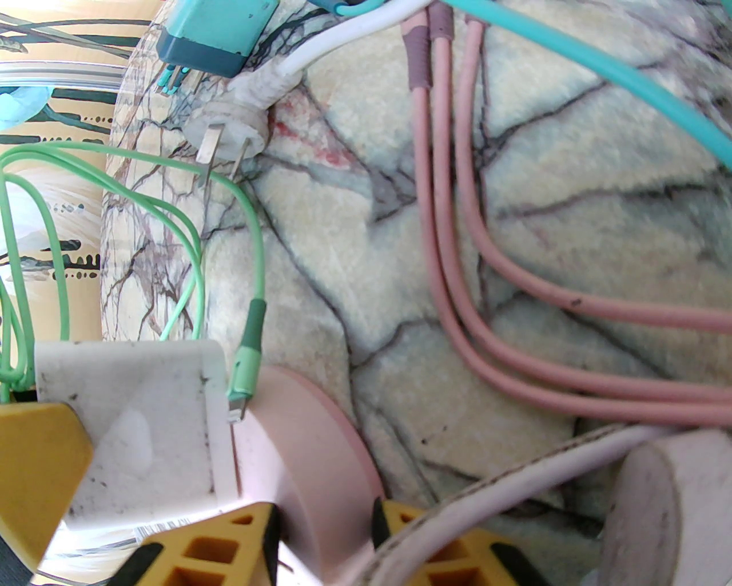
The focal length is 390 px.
(1) gripper left of the white plug seen at (240, 109)?
Solution: No.
(2) is the robot's hand on the left or right of the teal charger seen at (207, 35) in this shot?
Solution: Right.
(3) In which vertical direction within the image would the gripper move toward the teal charger seen at (207, 35)?
Solution: Up.
